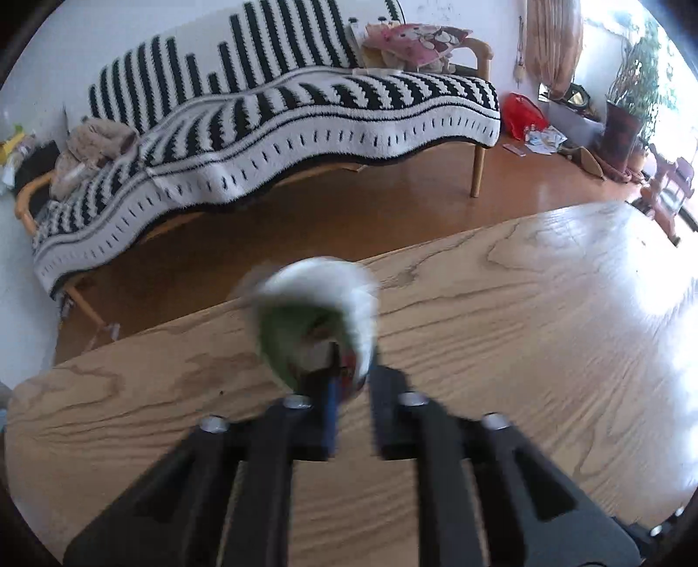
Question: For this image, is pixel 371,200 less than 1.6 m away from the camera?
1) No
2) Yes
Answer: 2

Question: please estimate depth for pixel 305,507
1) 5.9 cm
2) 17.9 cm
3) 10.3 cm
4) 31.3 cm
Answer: 3

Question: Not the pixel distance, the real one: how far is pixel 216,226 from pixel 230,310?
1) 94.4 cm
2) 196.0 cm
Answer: 1

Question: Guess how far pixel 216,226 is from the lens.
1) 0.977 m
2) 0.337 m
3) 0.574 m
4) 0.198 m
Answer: 1

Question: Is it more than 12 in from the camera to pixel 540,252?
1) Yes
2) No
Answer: 2

